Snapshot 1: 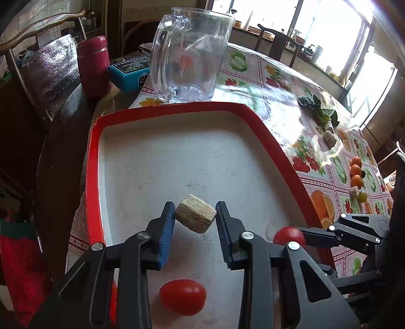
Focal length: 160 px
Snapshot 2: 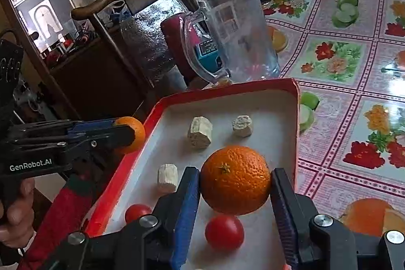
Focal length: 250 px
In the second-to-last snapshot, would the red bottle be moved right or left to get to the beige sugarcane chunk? Right.
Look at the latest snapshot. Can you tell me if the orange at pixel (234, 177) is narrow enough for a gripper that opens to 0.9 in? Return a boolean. False
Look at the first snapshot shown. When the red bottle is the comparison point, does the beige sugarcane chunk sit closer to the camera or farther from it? Closer.
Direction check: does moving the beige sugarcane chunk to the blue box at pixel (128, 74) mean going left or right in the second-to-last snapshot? Left.
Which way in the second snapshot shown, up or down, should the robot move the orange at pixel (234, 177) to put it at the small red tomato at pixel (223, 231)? Down.
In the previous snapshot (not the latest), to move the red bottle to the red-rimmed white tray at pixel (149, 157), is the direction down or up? Down.
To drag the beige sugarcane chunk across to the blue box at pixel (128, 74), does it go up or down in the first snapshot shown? Up.
